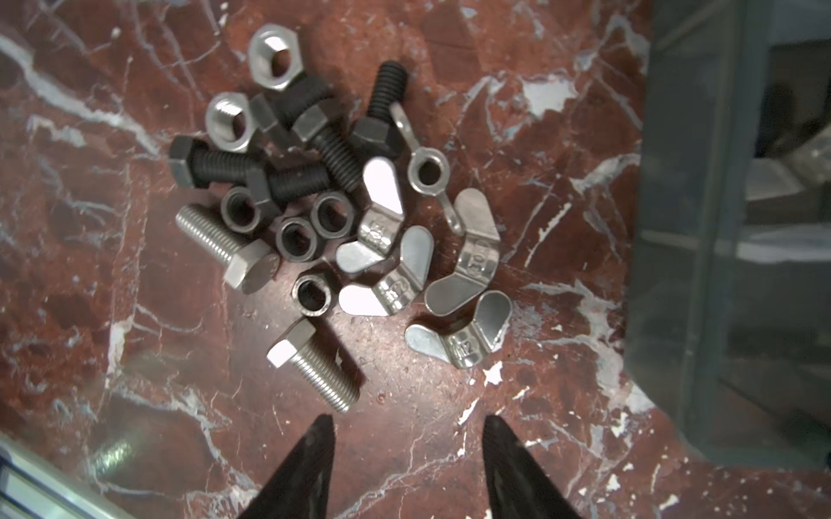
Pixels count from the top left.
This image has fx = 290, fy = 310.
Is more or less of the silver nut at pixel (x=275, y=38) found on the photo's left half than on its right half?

More.

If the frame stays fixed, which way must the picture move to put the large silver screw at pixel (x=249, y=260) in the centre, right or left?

Right.

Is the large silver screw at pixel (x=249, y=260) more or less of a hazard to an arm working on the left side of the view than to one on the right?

More.

